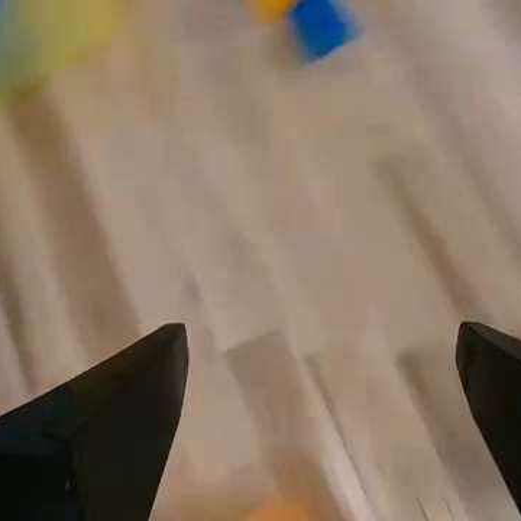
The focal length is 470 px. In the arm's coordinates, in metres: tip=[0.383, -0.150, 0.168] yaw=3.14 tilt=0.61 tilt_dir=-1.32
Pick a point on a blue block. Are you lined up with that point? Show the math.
Blue block: pixel (323, 29)
Spot straight below the gripper: (351, 359)
Error right in the image ≈ -0.010 m
Error up in the image ≈ 0.203 m
Image right, in the arm's axes = (cos(yaw), sin(yaw)) = (cos(3.14), sin(3.14)) = (-1.000, 0.002)
Image up, in the arm's axes = (-sin(yaw), cos(yaw)) = (-0.002, -1.000)
Move = error right * image right + error up * image up = -0.010 * (-1.000, 0.002) + 0.203 * (-0.002, -1.000) = (0.010, -0.203) m
Goal = tip + move = (0.383, -0.150) + (0.010, -0.203) = (0.393, -0.353) m
Length of the move = sqrt(0.010^2 + (-0.203)^2) = 0.203 m
Lined up (within 0.02 m)? 0.203 >= 0.02, so no
